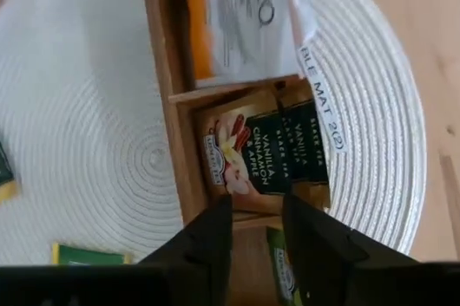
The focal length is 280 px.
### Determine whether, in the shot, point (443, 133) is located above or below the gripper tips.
In the shot, point (443, 133) is above the gripper tips.

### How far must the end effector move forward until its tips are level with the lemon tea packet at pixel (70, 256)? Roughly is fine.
The remaining forward travel before the fingers are even with the lemon tea packet at pixel (70, 256) is 3 inches.

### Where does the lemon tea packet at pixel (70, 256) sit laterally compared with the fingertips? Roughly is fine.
With respect to the gripper tips, the lateral displacement of the lemon tea packet at pixel (70, 256) is 6 inches to the left.

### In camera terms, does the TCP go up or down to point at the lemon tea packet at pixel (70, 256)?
In the camera picture, the jaws need to travel toward the lemon tea packet at pixel (70, 256) by going down.

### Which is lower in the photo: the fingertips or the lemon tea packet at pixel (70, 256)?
The lemon tea packet at pixel (70, 256) is lower in the photo.

